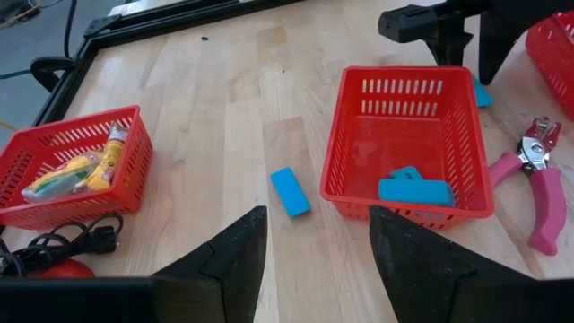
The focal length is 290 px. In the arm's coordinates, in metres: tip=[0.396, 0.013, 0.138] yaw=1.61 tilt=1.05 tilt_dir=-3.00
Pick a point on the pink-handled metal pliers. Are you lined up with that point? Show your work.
Pink-handled metal pliers: at (531, 157)
Spot straight below the gripper: (337, 310)
Offset right in the picture ≈ 0.177 m
Offset up in the picture ≈ 0.108 m
Picture right, in the arm's axes = (cos(yaw), sin(yaw)) = (cos(1.61), sin(1.61)) = (-0.039, 0.999)
Picture up, in the arm's axes = (-sin(yaw), cos(yaw)) = (-0.999, -0.039)
Move = offset right × picture right + offset up × picture up = 0.177 × (-0.039, 0.999) + 0.108 × (-0.999, -0.039) = (-0.115, 0.173) m
Target = tip + move = (0.396, 0.013) + (-0.115, 0.173) = (0.281, 0.186) m
Distance to move = √((-0.115)² + 0.173²) = 0.208 m
Lined up (within 0.02 m)? 0.208 ≥ 0.02, so no
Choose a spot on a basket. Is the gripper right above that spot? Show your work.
Basket: at (405, 117)
Spot straight below the gripper: (337, 310)
Offset right in the picture ≈ 0.092 m
Offset up in the picture ≈ 0.183 m
Picture right, in the arm's axes = (cos(yaw), sin(yaw)) = (cos(1.61), sin(1.61)) = (-0.039, 0.999)
Picture up, in the arm's axes = (-sin(yaw), cos(yaw)) = (-0.999, -0.039)
Move = offset right × picture right + offset up × picture up = 0.092 × (-0.039, 0.999) + 0.183 × (-0.999, -0.039) = (-0.186, 0.085) m
Target = tip + move = (0.396, 0.013) + (-0.186, 0.085) = (0.210, 0.098) m
Distance to move = √((-0.186)² + 0.085²) = 0.205 m
Lined up (within 0.02 m)? 0.205 ≥ 0.02, so no
